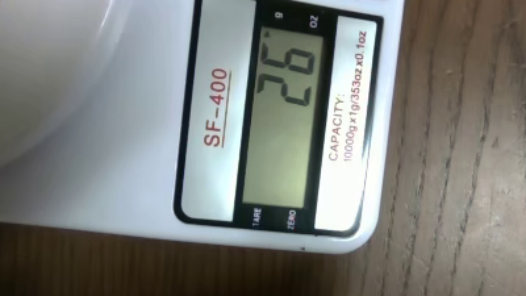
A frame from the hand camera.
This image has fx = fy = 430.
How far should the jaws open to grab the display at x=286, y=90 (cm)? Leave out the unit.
1.9
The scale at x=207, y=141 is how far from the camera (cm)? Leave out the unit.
12.4
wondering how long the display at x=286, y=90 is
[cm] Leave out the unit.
5.2
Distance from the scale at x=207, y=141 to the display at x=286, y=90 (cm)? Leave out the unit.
2.8
